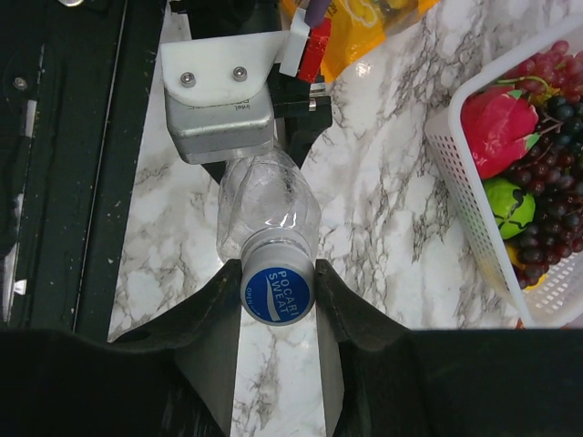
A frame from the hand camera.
Q: Which side of the bottle at (270,214) would I tap, left or right as seen in the image, to move it farther from the orange foil snack packet at (363,23)?
A: right
Q: Turn the picture upside down. Is the bottle at (270,214) now to the left or right of the orange foil snack packet at (363,23)?
A: right
Q: Under the rule 'ignore the orange foil snack packet at (363,23) unless it is the farther of it and the bottle at (270,214) from the lens', is the orange foil snack packet at (363,23) ignored?
A: no
